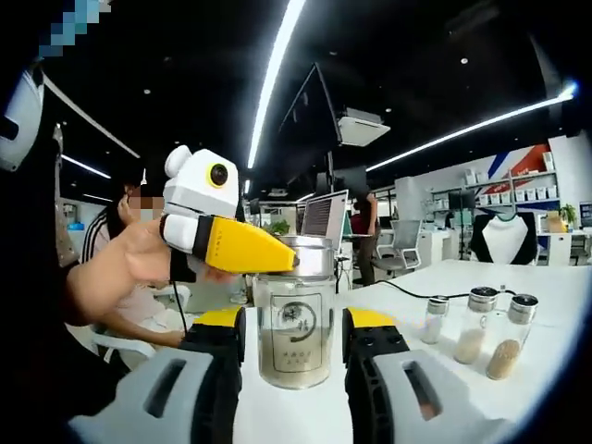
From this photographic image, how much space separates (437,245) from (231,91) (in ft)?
13.740

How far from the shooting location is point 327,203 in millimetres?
818

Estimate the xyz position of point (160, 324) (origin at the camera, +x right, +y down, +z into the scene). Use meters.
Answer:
(-0.486, 0.378, 0.518)

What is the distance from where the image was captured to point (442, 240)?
2.780 m

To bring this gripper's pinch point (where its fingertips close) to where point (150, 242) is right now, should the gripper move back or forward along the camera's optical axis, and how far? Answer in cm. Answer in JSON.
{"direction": "forward", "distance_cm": 2.4}

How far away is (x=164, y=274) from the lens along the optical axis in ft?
0.550

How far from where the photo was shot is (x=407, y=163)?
192.85 inches

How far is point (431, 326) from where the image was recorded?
252 mm

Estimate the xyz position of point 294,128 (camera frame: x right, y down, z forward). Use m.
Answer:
(0.007, -0.446, 0.859)

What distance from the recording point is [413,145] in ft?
12.286

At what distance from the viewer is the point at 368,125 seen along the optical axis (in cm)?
269.3

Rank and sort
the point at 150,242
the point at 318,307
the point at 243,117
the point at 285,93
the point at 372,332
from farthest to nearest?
the point at 243,117, the point at 285,93, the point at 150,242, the point at 318,307, the point at 372,332

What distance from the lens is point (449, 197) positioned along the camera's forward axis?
2.825 metres

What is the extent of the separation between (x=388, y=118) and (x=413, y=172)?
9.671 ft

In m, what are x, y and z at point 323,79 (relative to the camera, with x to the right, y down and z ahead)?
(0.108, -0.511, 0.559)

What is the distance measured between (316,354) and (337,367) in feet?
0.796

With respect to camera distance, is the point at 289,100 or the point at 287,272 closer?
the point at 287,272

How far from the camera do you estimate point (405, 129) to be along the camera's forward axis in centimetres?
321.6

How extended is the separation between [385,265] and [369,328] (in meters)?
2.265

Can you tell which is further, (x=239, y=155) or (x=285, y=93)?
(x=239, y=155)

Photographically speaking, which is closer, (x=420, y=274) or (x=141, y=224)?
(x=141, y=224)

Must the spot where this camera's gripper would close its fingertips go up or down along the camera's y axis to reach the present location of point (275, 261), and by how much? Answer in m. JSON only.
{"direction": "up", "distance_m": 0.038}

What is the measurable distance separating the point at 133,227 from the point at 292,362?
0.187 m

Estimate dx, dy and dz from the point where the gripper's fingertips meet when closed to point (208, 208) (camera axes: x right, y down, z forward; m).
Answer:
(-0.093, -0.068, 0.048)

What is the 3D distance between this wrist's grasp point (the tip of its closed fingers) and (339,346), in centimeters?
27.3

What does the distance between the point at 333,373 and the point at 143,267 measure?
30.1 centimetres

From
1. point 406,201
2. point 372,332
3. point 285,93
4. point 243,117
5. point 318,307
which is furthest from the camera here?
point 406,201
